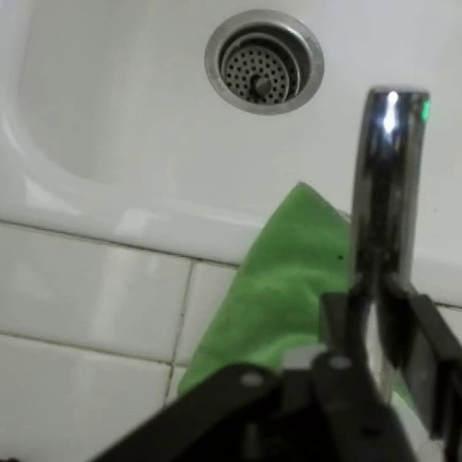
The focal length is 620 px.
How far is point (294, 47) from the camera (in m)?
0.605
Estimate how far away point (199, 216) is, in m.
0.333
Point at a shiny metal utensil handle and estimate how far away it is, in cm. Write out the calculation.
Pixel: (397, 105)
Opposite edges: (351, 239), (412, 245)
Span in pixels = sqrt((412 - 351)**2 + (245 - 239)**2) = 61 px
Real span ~ 1.7 cm
Distance from the camera = focal length * real span / span in pixels = 620 * 1.7 / 61 = 17.3 cm
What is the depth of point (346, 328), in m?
0.146
